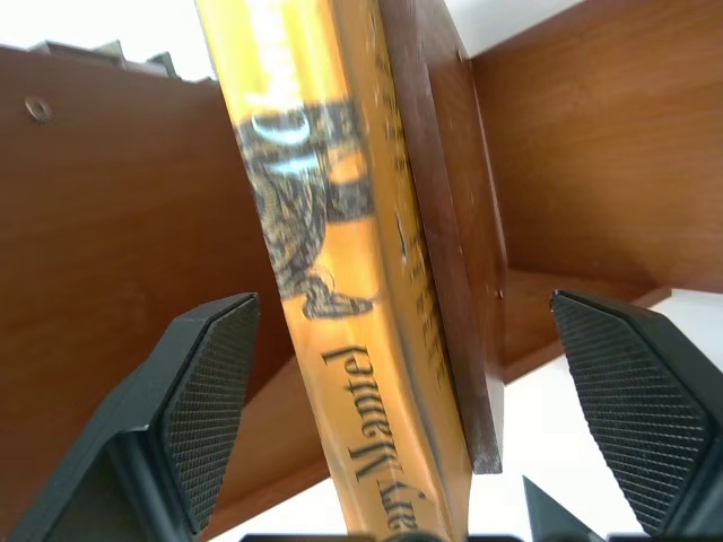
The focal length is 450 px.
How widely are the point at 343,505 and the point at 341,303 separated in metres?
0.048

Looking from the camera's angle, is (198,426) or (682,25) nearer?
(198,426)

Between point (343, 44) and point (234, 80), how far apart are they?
0.062 feet

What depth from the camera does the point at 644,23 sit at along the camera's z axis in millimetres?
223

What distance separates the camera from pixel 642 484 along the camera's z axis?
0.077m

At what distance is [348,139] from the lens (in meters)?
0.071

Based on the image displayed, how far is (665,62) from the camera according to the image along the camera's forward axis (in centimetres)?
22.0

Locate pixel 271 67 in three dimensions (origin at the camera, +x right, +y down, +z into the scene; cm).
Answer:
(-1.4, -3.3, 7.0)

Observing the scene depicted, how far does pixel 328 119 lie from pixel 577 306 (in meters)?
0.069

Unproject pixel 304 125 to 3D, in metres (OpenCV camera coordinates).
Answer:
(-0.009, -0.024, 0.071)

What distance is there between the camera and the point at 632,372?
7.9 centimetres

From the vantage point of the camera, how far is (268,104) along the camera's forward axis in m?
0.072

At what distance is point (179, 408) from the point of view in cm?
6.7

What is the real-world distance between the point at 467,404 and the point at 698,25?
0.213 metres

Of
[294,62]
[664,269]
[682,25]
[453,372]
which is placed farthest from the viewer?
[664,269]

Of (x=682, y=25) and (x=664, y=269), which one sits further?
(x=664, y=269)

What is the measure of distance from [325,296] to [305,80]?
1.39 inches

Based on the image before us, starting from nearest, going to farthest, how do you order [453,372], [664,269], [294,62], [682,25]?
[294,62] → [453,372] → [682,25] → [664,269]

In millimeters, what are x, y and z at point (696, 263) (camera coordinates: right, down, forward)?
(186, -5, 244)

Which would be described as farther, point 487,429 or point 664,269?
point 664,269

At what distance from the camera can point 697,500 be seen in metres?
0.065

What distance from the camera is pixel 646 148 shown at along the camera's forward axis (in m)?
0.246
